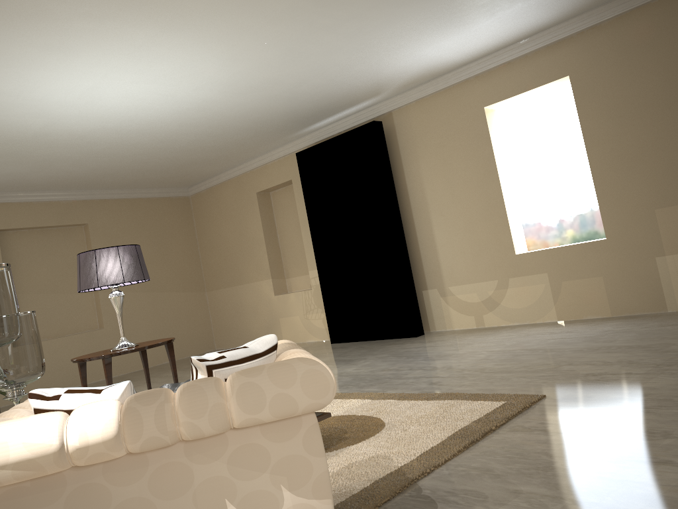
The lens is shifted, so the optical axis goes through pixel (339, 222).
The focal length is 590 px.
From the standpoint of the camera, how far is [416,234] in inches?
230

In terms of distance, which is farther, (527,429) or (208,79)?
(208,79)

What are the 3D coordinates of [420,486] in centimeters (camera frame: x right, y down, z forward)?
(27, 86, 192)

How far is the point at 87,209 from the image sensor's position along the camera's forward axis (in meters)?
7.42

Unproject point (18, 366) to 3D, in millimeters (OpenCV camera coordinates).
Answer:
(-1228, 548, 2245)

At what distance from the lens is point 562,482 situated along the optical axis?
1747 mm

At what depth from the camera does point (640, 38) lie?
171 inches

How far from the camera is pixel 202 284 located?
8402 mm

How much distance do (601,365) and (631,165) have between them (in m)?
1.97

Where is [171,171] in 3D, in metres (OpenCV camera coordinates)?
(-2.08, -0.64, 7.28)

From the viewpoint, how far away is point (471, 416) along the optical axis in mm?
2564

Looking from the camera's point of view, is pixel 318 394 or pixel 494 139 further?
pixel 494 139

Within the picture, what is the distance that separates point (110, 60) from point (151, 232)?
446 centimetres

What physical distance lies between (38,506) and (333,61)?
3.88m

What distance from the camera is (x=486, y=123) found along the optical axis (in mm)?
5234

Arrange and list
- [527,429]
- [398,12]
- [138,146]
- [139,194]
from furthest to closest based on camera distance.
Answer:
[139,194]
[138,146]
[398,12]
[527,429]

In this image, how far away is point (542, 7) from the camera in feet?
14.1

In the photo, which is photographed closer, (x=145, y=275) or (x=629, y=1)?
(x=145, y=275)

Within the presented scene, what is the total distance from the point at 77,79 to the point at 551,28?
364 centimetres

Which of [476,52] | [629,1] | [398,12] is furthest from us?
[476,52]

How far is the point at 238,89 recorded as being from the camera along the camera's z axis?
4.82 metres

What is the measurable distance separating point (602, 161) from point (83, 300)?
6092 millimetres

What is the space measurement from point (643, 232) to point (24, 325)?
162 inches
